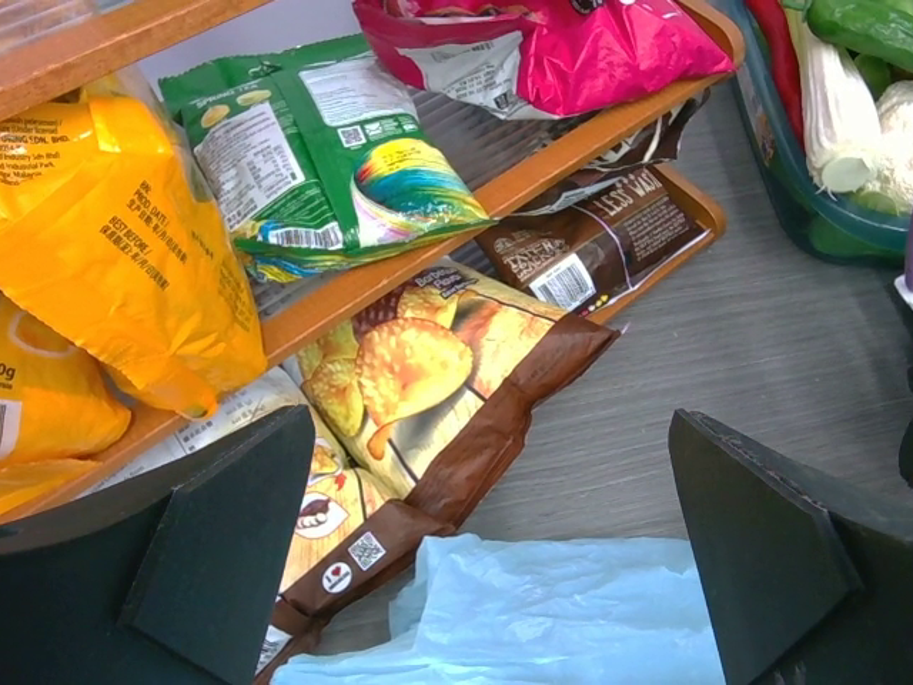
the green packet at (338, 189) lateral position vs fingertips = 7.7 cm to the left
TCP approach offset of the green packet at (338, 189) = 17.4 cm
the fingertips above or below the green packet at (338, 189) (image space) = below
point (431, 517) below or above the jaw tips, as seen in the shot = below
